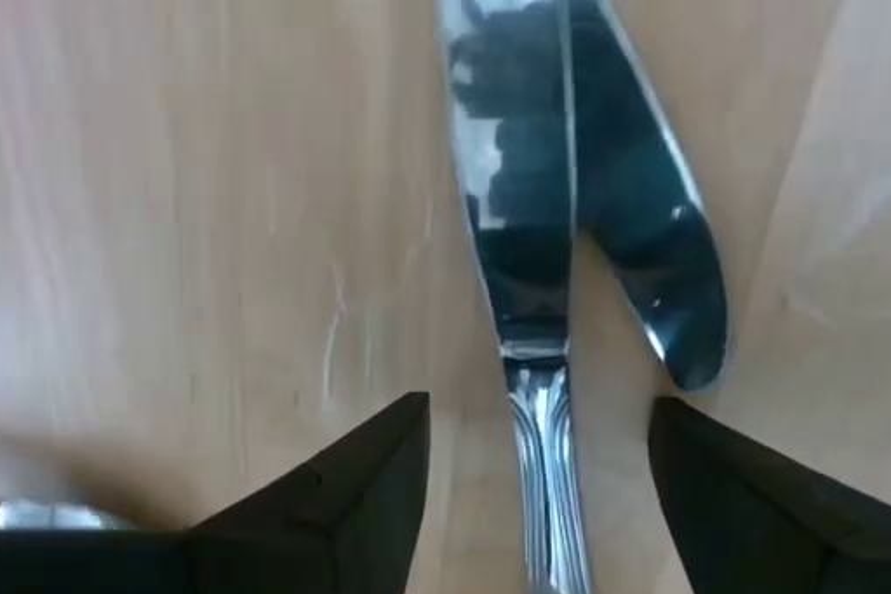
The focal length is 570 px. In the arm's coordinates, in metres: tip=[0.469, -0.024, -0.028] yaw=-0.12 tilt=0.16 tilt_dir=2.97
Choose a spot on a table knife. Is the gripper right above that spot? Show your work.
Table knife: pixel (531, 331)
Where the gripper would land: (546, 413)
Error right in the image ~ -0.001 m
Error up in the image ~ 0.027 m
Image right, in the arm's axes = (cos(yaw), sin(yaw)) = (cos(-0.12), sin(-0.12)) = (0.993, -0.120)
Image up, in the arm's axes = (-sin(yaw), cos(yaw)) = (0.120, 0.993)
Move = error right * image right + error up * image up = -0.001 * (0.993, -0.120) + 0.027 * (0.120, 0.993) = (0.002, 0.027) m
Target = tip + move = (0.469, -0.024) + (0.002, 0.027) = (0.471, 0.003) m
Distance to move = sqrt(0.002**2 + 0.027**2) = 0.027 m
Lined up (within 0.02 m)? 0.027 >= 0.02, so no
